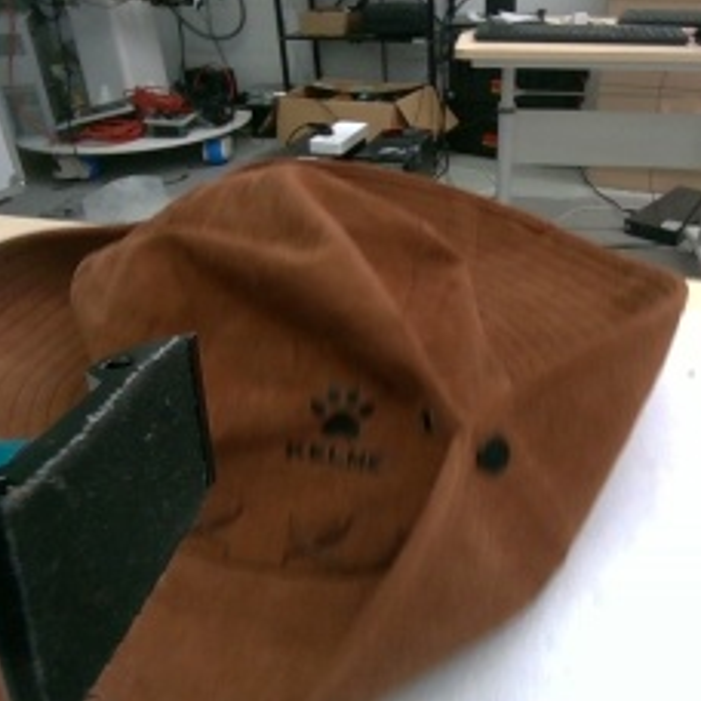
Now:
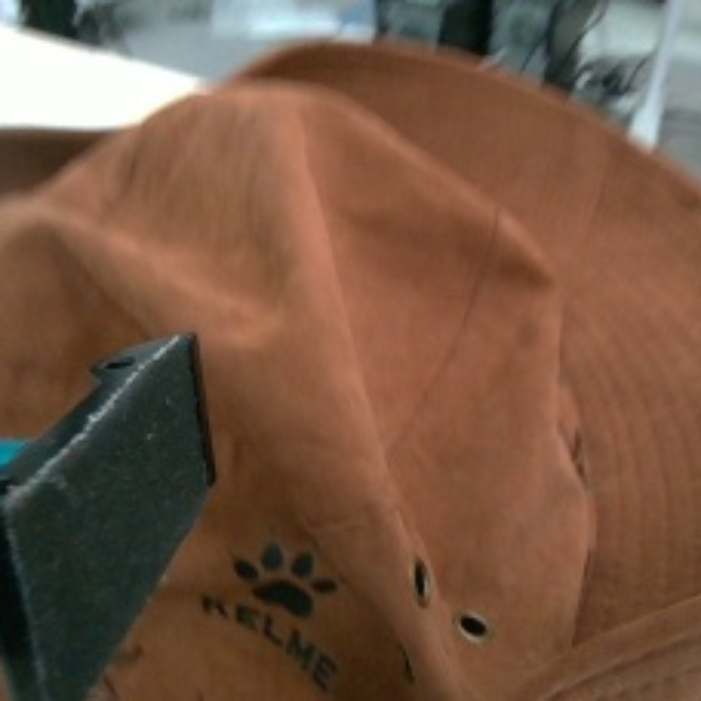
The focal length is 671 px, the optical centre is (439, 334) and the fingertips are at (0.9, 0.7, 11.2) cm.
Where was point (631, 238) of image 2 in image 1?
[504, 260]
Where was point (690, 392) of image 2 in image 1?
[561, 333]
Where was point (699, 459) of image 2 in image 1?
[574, 366]
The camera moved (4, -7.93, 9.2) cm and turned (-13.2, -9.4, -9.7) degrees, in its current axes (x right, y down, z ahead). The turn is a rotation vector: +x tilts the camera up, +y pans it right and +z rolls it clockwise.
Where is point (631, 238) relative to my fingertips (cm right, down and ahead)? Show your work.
Same point in image 1: (504, 260)
Lens distortion: small
Corrected for the turn = (504, 260) rotated by (13.2, 9.4, 9.7) degrees = (651, 115)
Parallax in y = 115 - 238 = -123 px
Pixels from centre = 115 - 334 = -219 px
Depth = (focal length * move down - pixels from centre * move ahead) / parallax = (671 * (-7.93) - (-219) * 9.2) / (-123) = (-5321.03 - (-2014.8)) / (-123) = -3306.23 / (-123) = 26.9 cm
Right of the camera = (x - centre x) * depth / focal length = (631 - 439) * 26.9 / 671 = 7.7 cm
Down from the camera = (y - centre y) * depth / focal length = (238 - 334) * 26.9 / 671 = -3.8 cm
From the fingertips = (right, down, depth) - fingertips = (7.7, -3.8, 26.9) - (0.9, 0.7, 11.2) = (6.8, -4.5, 15.7) cm
If I closed now, would that point be between the fingertips? no
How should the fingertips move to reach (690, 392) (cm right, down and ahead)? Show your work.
Same point in image 1: (561, 333)
Lens distortion: small
Corrected for the turn = (561, 333) rotated by (13.2, 9.4, 9.7) degrees = (696, 205)
Parallax in y = 205 - 392 = -187 px
Pixels from centre = 205 - 334 = -129 px
Depth = (focal length * move down - pixels from centre * move ahead) / parallax = (671 * (-7.93) - (-129) * 9.2) / (-187) = (-5321.03 - (-1186.8)) / (-187) = -4134.23 / (-187) = 22.1 cm
Right of the camera = (x - centre x) * depth / focal length = (690 - 439) * 22.1 / 671 = 8.3 cm
Down from the camera = (y - centre y) * depth / focal length = (392 - 334) * 22.1 / 671 = 1.9 cm
From the fingertips = (right, down, depth) - fingertips = (8.3, 1.9, 22.1) - (0.9, 0.7, 11.2) = (7.4, 1.2, 10.9) cm
If I closed now, would that point be between the fingertips? no
